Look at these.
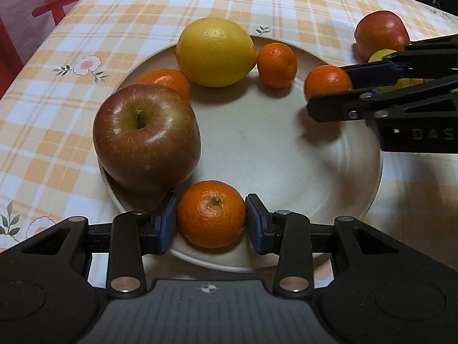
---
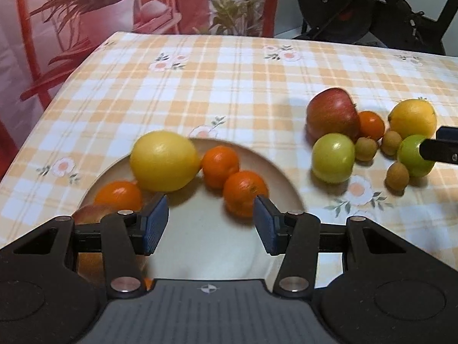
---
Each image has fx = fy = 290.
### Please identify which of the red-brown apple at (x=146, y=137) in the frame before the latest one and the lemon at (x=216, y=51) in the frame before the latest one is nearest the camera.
The red-brown apple is nearer.

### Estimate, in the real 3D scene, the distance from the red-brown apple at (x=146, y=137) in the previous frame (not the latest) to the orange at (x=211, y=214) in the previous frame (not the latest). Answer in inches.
The distance is about 1.9 inches.

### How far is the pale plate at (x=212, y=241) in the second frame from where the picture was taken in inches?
About 8.9 inches.

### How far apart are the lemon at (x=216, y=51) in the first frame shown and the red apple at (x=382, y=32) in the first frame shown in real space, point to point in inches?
It comes to 6.7 inches.

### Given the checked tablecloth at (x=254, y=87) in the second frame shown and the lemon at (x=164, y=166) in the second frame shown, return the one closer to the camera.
The lemon, by the look of it.

